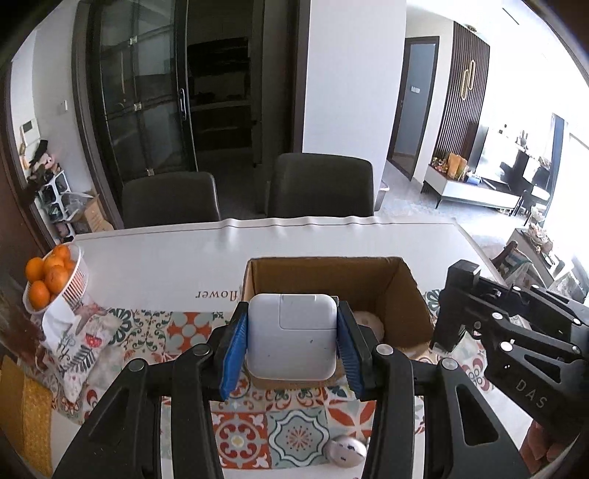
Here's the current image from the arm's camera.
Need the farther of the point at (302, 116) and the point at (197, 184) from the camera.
The farther one is the point at (302, 116).
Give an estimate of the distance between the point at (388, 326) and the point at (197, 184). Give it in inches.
About 24.3 in apart.
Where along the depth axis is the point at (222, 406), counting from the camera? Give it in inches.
I'd estimate 11.1 in.
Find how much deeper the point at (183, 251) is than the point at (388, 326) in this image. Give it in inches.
About 7.1 in further away.
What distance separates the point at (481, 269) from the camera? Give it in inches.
About 20.3 in from the camera.
